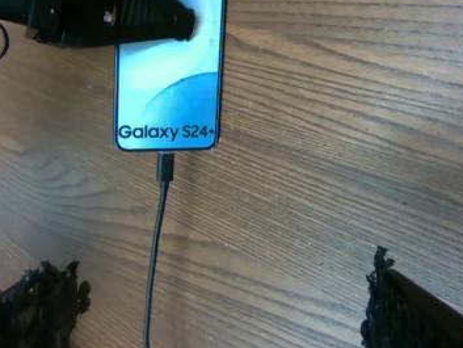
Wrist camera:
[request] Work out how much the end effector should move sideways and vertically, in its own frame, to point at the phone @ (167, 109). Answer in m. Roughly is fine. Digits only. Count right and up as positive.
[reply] (-0.04, -0.04)
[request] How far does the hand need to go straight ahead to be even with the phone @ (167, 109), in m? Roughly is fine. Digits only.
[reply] 0.21
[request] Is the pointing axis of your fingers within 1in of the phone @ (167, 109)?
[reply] No.
